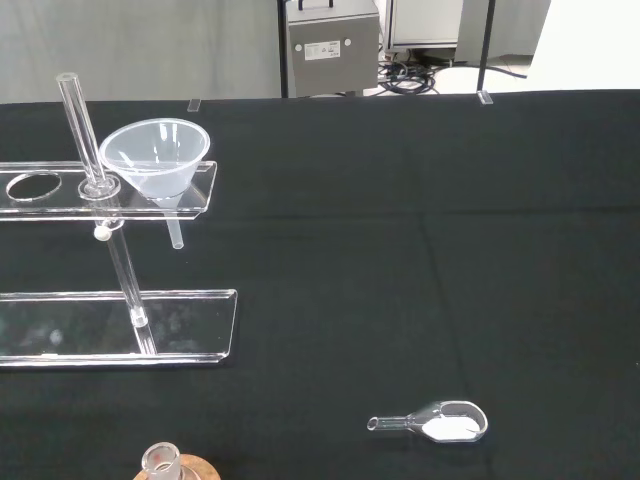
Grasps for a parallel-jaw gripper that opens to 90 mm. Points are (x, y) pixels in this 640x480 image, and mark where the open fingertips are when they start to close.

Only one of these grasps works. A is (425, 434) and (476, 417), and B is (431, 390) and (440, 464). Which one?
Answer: B

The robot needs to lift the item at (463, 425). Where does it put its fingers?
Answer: [[441, 400], [449, 453]]

